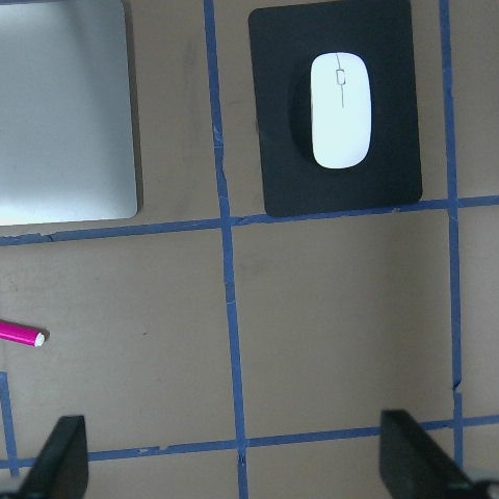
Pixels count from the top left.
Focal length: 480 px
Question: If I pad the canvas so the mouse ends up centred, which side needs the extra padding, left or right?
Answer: right

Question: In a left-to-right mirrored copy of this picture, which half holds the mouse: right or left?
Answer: left

